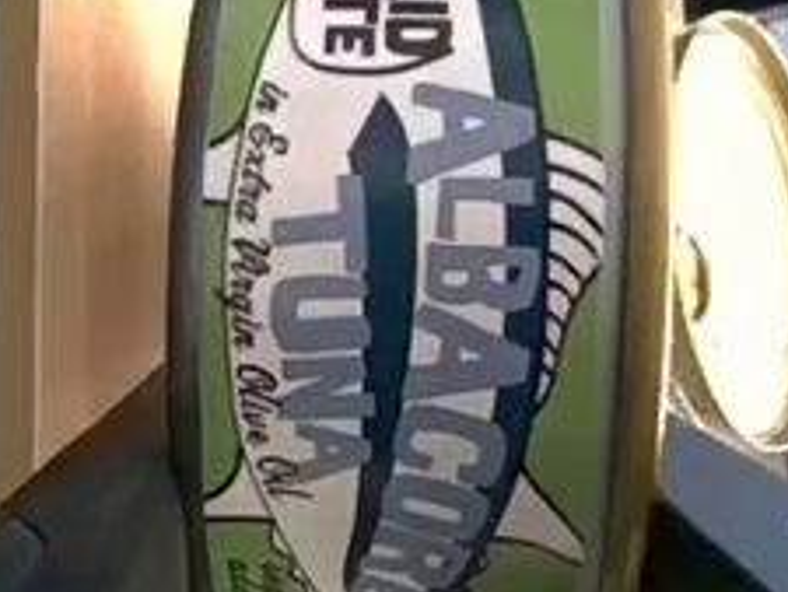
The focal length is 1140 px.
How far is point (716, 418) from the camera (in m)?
0.20
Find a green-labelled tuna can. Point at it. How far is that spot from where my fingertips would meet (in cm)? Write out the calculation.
Where the fingertips would meet: pixel (396, 418), depth ~ 10.9 cm
Green-labelled tuna can: pixel (422, 117), depth ~ 7.5 cm
Ahead = object depth - fingertip depth = 7.5 - 10.9 = -3.4 cm
Right of the fingertips ~ -0.2 cm
Down from the fingertips ~ -2.5 cm
Total distance = sqrt(ahead**2 + right**2 + down**2) = sqrt((-3.4)**2 + (-0.2)**2 + (-2.5)**2) = 4.2 cm
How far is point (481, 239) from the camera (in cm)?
7.3
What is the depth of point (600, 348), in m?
0.07
